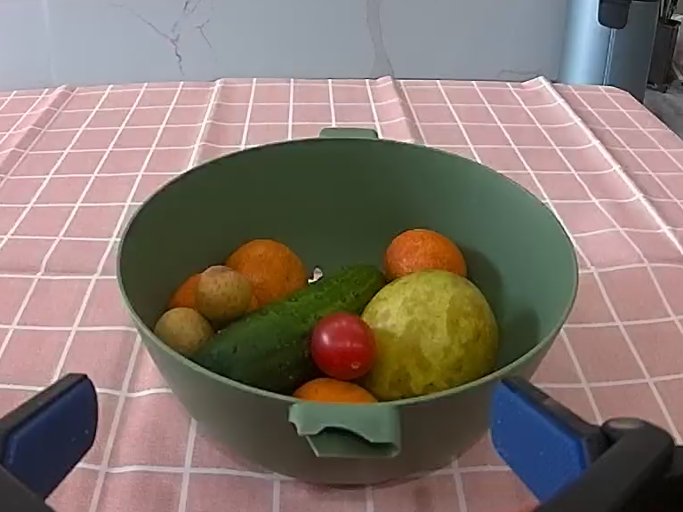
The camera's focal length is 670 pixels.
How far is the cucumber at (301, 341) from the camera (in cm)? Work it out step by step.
True size ~ 3.4 cm
Edges: (278, 300), (318, 372)
Size in the image = sqrt((318 - 278)**2 + (372 - 300)**2) = 82 px
Depth = focal length * true size / size in the image = 670 * 3.4 / 82 = 27.8 cm
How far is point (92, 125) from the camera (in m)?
0.587
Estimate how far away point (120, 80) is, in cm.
184.1
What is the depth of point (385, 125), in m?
0.571
